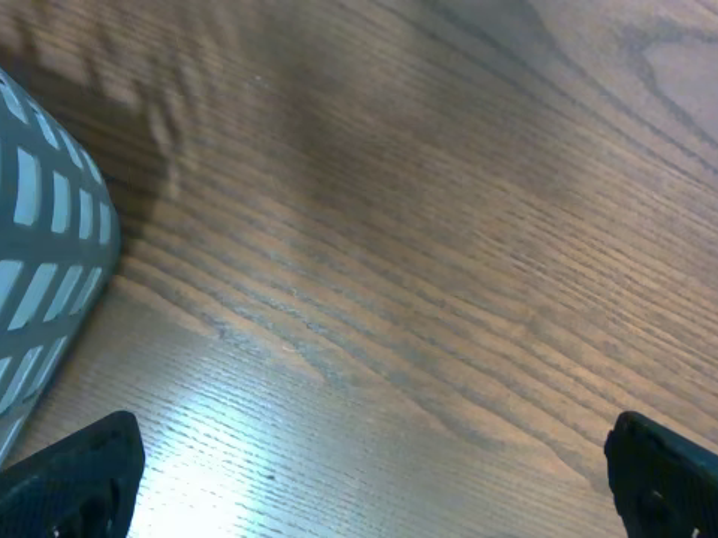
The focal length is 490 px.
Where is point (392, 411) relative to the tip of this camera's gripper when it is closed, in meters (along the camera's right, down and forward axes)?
(0.017, 0.042, 0.164)

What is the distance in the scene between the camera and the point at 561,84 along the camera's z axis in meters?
0.28

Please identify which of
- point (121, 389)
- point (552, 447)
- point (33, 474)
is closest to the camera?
point (33, 474)

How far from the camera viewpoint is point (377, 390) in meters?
0.26

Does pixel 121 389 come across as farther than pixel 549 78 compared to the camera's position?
No

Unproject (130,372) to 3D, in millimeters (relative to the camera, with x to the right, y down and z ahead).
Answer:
(-115, 53, 247)

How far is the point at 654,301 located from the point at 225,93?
0.27 m

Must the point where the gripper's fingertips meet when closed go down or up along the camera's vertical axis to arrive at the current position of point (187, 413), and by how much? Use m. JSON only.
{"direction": "down", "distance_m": 0.040}

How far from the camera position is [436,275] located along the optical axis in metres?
0.26

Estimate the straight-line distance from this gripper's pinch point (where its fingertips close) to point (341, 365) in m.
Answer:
0.16

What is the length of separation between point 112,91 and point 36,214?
0.14m

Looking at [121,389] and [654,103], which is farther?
[654,103]

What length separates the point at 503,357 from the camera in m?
0.27

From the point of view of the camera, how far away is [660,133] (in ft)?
0.92

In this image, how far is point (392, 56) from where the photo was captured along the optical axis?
0.27m

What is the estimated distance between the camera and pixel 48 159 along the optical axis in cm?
14.5

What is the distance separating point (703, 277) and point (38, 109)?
1.099 ft

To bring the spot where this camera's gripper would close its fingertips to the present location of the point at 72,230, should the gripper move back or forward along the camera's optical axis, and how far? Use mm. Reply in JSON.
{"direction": "forward", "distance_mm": 68}

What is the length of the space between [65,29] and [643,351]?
0.36 m

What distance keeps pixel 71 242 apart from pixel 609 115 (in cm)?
28.0

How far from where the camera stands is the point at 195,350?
0.822 feet

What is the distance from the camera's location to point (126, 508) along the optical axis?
9.5 cm

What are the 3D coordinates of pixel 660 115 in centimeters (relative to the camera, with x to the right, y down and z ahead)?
(17.9, -9.1, 28.2)

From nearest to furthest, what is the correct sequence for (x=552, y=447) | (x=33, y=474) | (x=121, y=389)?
(x=33, y=474) < (x=121, y=389) < (x=552, y=447)

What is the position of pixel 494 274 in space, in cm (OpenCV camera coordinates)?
(7.5, 0.3, 26.8)

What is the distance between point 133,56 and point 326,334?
0.18 m
